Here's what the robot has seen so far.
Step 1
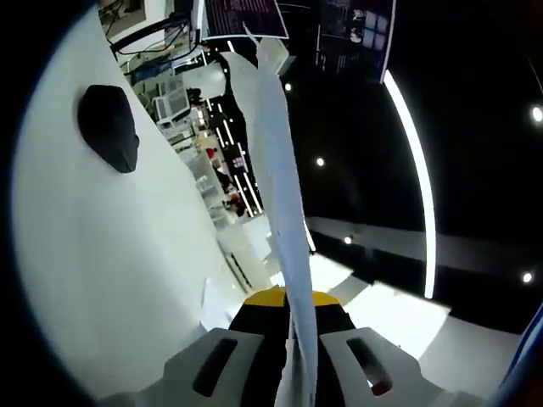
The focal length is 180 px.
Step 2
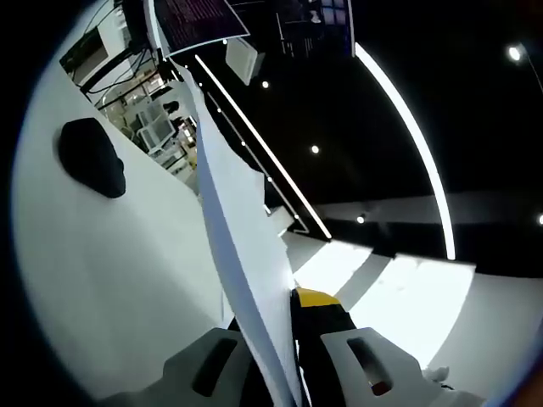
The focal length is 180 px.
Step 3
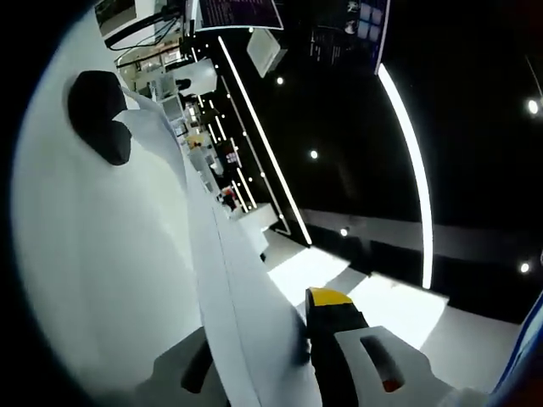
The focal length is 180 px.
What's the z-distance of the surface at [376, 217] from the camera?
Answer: approximately 2.62 metres
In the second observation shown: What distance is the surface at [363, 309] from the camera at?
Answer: approximately 2.40 metres
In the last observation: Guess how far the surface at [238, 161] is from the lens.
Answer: approximately 3.22 metres
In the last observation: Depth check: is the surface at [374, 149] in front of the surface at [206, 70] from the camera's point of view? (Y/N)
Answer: Y
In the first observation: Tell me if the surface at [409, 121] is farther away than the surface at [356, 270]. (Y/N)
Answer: N
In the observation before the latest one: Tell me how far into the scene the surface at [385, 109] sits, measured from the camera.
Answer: approximately 1.68 metres
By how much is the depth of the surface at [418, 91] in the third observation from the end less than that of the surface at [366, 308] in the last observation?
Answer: 1.15 metres
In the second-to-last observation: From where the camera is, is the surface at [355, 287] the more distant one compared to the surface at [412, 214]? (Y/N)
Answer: Y
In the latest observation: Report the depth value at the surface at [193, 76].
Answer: approximately 3.95 metres
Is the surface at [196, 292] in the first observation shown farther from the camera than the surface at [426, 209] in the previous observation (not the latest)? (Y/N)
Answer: N
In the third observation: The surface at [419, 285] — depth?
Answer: approximately 2.25 metres
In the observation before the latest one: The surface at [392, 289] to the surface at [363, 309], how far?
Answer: approximately 0.59 metres
